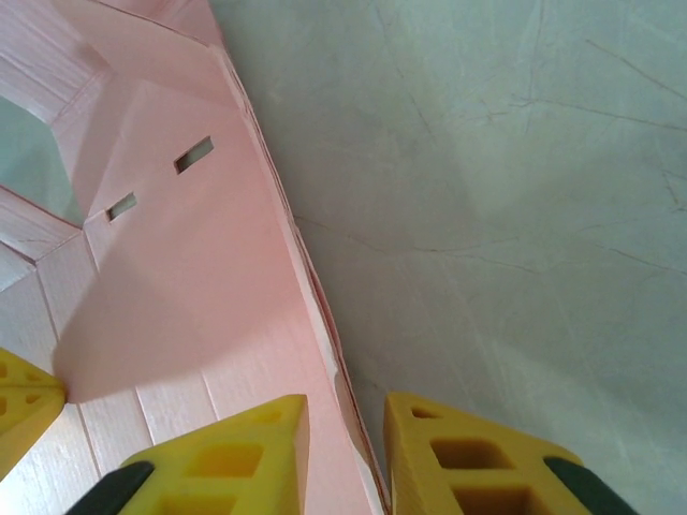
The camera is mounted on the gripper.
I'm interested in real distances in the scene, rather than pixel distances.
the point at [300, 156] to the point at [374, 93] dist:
29 mm
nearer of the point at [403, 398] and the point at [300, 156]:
The point at [403, 398]
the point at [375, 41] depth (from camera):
117 mm
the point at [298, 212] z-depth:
133 mm
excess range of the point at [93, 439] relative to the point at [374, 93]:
72 mm
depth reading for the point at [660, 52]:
90 mm
